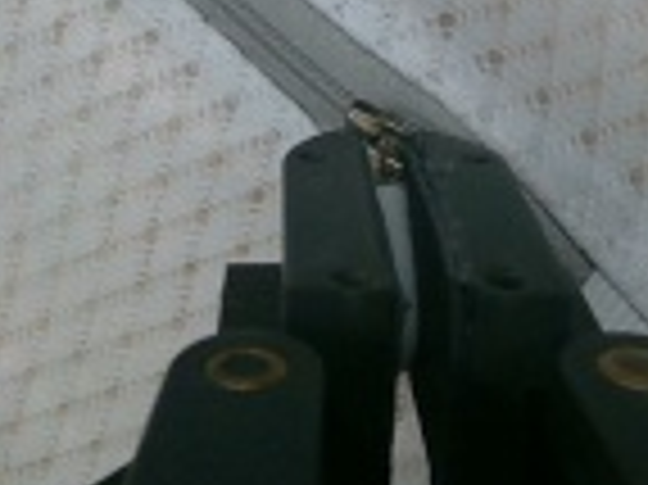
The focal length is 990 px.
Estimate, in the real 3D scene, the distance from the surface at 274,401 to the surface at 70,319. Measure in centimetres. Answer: ~8.0 cm
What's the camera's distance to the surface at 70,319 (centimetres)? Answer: ~14.1 cm
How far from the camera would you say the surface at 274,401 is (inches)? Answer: ~2.7 in
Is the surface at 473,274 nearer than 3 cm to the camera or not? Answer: No
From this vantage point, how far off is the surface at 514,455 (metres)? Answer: ~0.077 m
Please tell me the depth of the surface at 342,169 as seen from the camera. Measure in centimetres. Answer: ~9.3 cm
